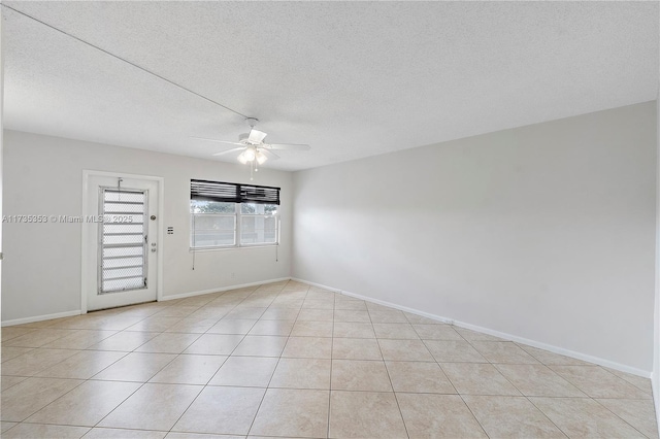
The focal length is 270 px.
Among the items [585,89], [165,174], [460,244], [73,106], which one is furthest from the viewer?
[165,174]

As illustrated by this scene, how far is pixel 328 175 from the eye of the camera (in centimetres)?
539

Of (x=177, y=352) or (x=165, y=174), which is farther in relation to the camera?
(x=165, y=174)

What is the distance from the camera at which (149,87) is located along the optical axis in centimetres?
231

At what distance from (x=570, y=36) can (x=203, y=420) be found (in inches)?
139

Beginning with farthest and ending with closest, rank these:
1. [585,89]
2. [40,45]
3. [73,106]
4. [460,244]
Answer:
[460,244], [73,106], [585,89], [40,45]

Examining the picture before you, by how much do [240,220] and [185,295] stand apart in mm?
1700

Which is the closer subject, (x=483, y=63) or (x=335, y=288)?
(x=483, y=63)

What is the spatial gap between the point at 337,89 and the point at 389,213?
8.24 feet

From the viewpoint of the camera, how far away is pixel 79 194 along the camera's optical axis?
3.87 metres

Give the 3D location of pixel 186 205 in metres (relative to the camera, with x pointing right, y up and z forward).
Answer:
(-2.56, 0.25, 4.81)

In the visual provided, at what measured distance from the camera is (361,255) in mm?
4816

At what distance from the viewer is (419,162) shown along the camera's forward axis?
4.06m

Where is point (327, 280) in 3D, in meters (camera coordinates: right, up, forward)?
(-0.05, -1.23, 5.41)

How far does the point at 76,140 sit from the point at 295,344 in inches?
164

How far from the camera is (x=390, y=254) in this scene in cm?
439

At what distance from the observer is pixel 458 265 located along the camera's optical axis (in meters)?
3.65

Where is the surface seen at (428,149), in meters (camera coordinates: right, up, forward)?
(1.44, 1.02, 3.96)

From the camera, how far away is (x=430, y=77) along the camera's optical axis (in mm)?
2148

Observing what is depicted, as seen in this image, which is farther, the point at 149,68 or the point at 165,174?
the point at 165,174

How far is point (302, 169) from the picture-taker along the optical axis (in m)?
5.87

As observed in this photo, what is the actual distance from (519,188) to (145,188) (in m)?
5.38

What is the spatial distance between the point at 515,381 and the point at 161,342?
11.9 ft
